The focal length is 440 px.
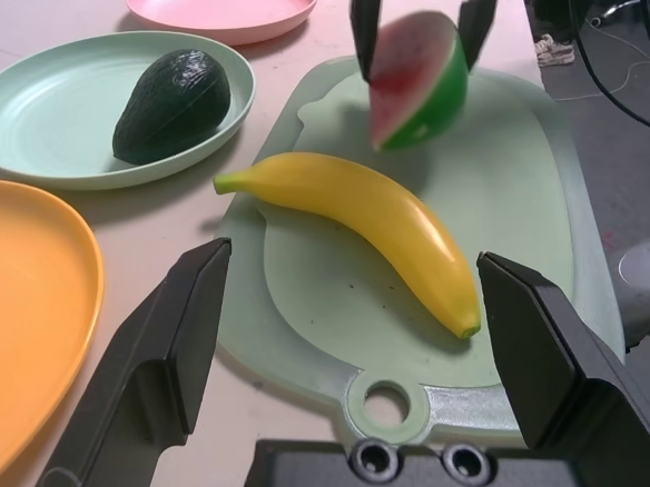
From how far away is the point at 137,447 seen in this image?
0.252ft

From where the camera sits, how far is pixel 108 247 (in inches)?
10.08

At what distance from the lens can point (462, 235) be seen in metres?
0.265

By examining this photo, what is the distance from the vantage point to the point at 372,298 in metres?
0.232

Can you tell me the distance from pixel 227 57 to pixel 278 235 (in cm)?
19.5

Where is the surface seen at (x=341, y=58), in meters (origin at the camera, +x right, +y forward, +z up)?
(0.015, 0.419, 0.178)

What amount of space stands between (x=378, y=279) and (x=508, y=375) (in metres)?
0.135

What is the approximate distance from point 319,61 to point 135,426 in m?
0.402

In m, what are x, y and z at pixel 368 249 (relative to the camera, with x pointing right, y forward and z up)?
(0.025, 0.255, -0.004)

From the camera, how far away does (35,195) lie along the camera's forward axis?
25.1 cm

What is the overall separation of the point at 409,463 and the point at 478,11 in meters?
0.301

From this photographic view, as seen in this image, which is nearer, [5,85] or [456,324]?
[456,324]

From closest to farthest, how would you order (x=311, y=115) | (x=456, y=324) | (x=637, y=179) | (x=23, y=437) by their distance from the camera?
(x=23, y=437) → (x=456, y=324) → (x=311, y=115) → (x=637, y=179)

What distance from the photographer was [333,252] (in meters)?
0.253

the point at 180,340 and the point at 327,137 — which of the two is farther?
the point at 327,137

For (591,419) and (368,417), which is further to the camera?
(368,417)

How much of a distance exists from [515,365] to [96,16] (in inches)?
21.21

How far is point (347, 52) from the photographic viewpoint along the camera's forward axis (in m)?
0.432

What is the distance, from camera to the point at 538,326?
0.093 metres

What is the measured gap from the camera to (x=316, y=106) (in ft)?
1.178

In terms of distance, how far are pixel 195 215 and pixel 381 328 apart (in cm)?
13.7

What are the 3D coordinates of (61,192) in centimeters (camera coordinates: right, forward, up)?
(-17.3, 28.3, 3.3)

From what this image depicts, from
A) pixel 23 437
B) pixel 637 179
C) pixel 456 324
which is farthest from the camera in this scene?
pixel 637 179
